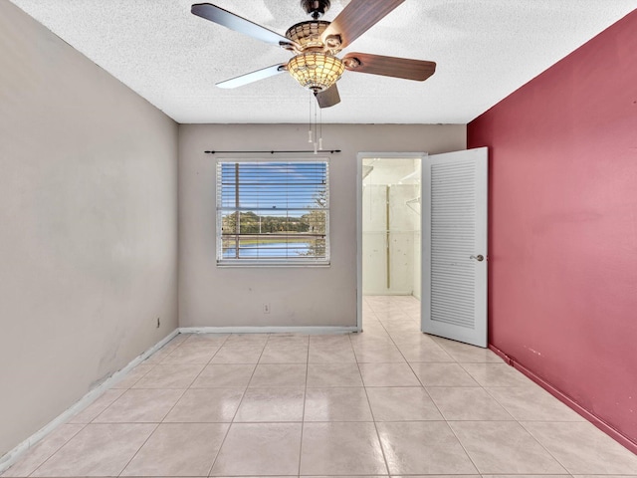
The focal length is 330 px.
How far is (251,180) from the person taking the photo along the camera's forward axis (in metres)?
3.98

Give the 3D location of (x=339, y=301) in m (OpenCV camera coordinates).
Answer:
(0.25, 0.73, 3.94)

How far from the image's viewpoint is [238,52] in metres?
2.32

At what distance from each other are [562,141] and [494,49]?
81 centimetres

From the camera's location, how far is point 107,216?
262 centimetres

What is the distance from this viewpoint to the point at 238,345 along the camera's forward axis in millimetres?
3543

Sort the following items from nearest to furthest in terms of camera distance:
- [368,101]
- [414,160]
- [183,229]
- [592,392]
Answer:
1. [592,392]
2. [368,101]
3. [183,229]
4. [414,160]

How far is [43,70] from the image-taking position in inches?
79.1

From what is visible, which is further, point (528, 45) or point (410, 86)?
point (410, 86)

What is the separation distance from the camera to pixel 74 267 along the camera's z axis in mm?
2248

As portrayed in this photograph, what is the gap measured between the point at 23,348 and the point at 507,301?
12.0 ft

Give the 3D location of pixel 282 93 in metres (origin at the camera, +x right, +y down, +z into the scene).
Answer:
(-0.32, -1.30, 2.99)

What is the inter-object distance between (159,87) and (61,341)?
6.92ft

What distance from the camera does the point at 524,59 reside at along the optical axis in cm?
239

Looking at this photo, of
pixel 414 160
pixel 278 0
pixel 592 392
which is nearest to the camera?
pixel 278 0

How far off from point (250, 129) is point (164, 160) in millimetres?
1010

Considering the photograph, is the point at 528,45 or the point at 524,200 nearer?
the point at 528,45

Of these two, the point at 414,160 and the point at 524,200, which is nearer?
the point at 524,200

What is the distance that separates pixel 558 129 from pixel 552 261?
96cm

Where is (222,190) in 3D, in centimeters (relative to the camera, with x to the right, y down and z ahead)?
(-114, -57, 398)

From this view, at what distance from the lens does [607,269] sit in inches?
79.4

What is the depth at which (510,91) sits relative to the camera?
2.95 m

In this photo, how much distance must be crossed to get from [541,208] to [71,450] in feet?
11.6
